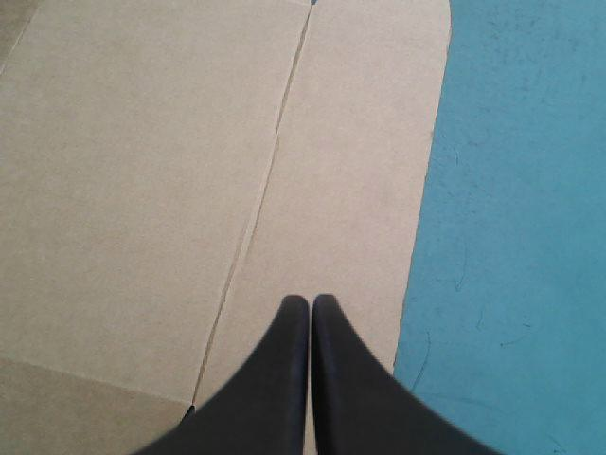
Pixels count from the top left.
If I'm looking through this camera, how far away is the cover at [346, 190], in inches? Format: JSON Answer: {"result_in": 11.7}
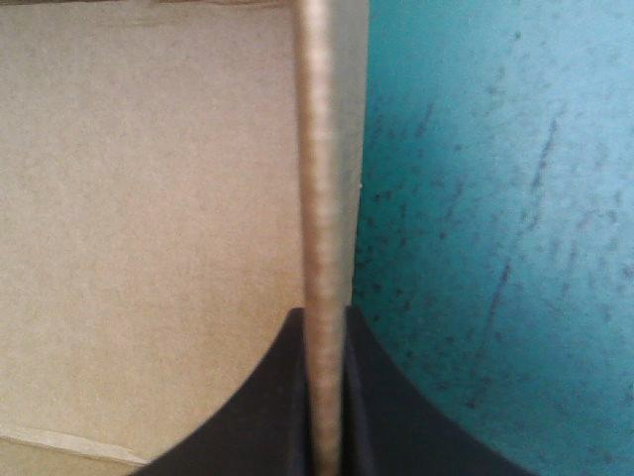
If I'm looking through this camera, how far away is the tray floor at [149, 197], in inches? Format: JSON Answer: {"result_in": 6.8}
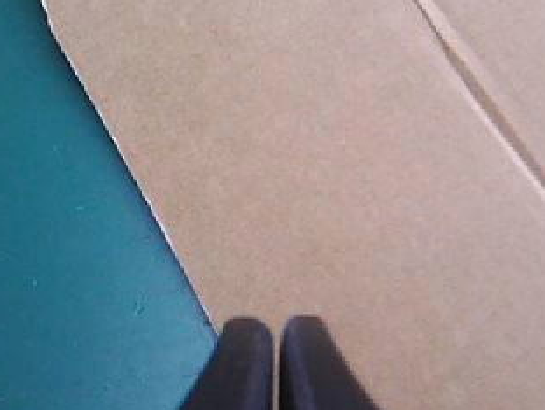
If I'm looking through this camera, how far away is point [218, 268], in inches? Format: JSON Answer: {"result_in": 9.9}
